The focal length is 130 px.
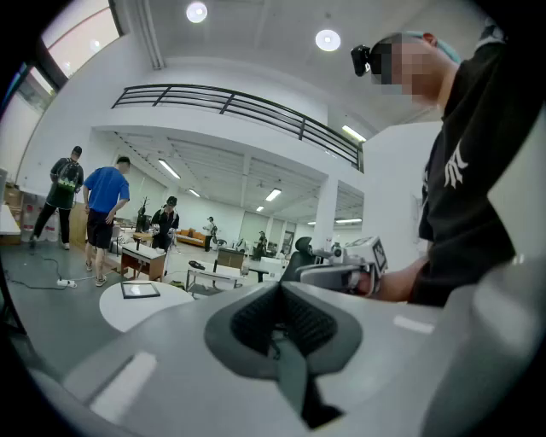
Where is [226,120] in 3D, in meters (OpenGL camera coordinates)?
(-0.798, 1.511, -1.699)

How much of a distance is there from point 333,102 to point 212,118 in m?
2.941

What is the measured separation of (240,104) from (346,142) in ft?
8.166

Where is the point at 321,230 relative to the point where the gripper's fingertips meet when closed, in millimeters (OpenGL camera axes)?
(722, -191, -1897)

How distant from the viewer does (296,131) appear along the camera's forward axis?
2.235 metres

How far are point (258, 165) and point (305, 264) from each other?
7.302 feet

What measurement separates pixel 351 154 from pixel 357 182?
2.911 ft

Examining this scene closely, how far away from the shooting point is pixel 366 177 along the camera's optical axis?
2337 mm

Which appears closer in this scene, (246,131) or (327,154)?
(246,131)

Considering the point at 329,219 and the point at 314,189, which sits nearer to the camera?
the point at 329,219

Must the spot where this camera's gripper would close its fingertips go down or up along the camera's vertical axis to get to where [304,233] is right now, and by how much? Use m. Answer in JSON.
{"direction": "down", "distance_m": 0.770}

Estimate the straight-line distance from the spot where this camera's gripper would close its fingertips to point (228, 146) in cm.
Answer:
229.7

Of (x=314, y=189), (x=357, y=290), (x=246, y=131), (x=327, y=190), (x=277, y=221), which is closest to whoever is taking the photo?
(x=357, y=290)

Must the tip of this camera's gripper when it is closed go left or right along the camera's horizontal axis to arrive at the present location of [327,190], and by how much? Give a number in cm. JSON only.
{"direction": "right", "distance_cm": 87.4}

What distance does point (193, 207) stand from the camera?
5555 millimetres

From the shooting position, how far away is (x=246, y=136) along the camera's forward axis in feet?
5.826

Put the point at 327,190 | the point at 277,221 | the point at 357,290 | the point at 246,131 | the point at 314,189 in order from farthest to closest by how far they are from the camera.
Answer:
1. the point at 277,221
2. the point at 314,189
3. the point at 327,190
4. the point at 246,131
5. the point at 357,290

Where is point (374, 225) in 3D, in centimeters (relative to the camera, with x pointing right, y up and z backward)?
(176.8, -19.5, -198.2)

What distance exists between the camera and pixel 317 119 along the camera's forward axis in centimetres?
244.9

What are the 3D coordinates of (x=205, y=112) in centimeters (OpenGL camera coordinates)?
(-117.0, 169.3, -160.3)

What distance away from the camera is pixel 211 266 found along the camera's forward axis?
1714 millimetres

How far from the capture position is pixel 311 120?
2.315 metres

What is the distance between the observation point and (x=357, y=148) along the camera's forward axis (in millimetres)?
2626

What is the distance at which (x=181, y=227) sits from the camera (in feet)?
17.610

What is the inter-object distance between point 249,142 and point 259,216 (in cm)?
409.6

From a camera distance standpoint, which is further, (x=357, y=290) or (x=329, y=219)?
(x=329, y=219)

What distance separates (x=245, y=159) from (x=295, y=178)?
124.0 centimetres
